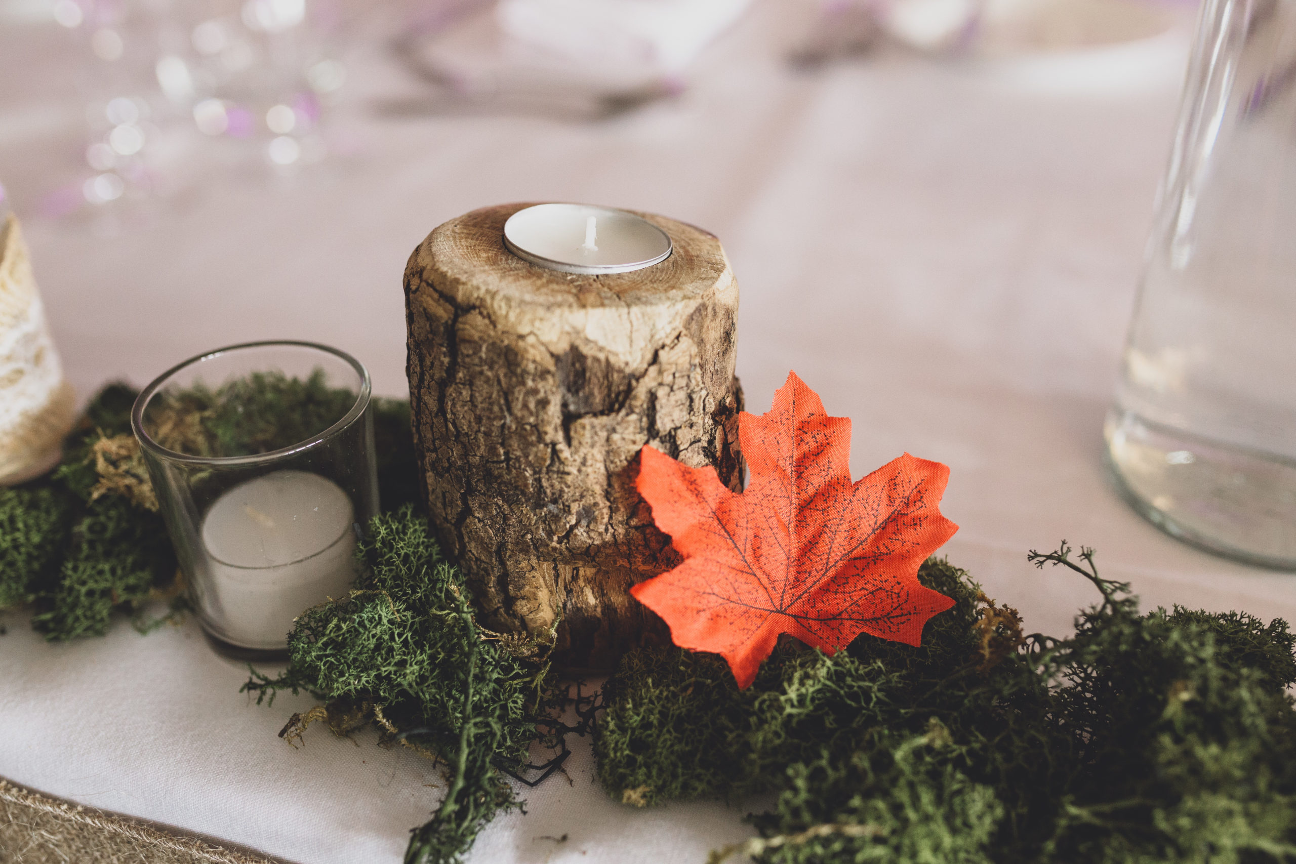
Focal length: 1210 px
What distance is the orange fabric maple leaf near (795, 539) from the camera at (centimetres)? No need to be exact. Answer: 26 cm
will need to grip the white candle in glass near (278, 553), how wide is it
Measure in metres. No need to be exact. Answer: 0.04 m
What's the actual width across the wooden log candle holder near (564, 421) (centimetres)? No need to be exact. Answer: 7 cm
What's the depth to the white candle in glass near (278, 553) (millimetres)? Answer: 274 mm
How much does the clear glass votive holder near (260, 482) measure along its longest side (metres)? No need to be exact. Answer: 0.07 m
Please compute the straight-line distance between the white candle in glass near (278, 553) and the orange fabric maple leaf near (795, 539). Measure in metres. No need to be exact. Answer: 0.12 m
